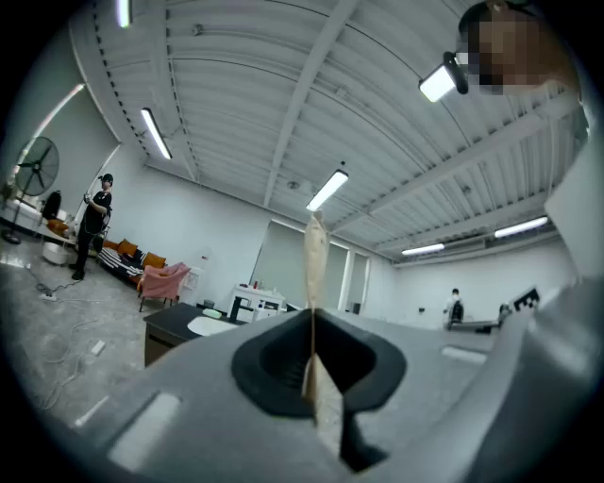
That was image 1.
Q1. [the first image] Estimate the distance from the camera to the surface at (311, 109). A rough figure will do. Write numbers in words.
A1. One hundred twenty-five centimetres

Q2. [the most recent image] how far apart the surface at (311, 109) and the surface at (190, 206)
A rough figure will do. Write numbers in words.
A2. Three hundred twenty-seven centimetres

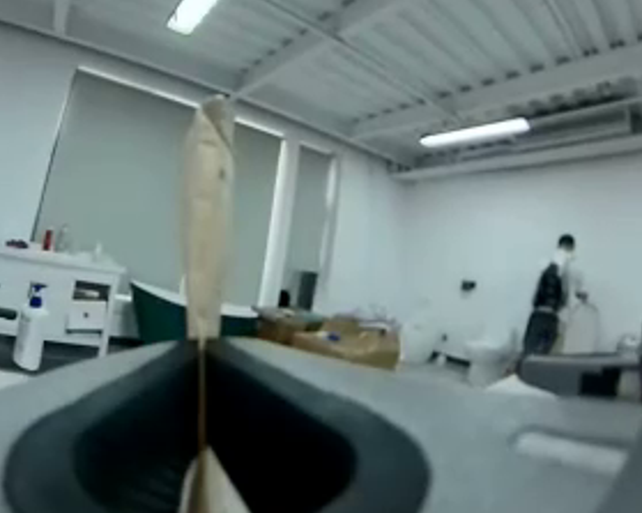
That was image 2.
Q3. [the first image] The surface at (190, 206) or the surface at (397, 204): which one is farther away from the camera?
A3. The surface at (190, 206)

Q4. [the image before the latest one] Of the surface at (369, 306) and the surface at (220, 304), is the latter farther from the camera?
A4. Nope

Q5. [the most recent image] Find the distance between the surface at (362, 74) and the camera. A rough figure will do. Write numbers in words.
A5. Three hundred ten centimetres

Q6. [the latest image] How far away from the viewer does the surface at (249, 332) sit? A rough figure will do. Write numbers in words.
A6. Three hundred fourteen centimetres

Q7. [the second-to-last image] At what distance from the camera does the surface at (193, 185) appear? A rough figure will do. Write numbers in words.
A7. Two hundred eighty-seven centimetres

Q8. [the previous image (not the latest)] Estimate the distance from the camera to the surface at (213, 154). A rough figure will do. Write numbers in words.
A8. Two hundred ten centimetres

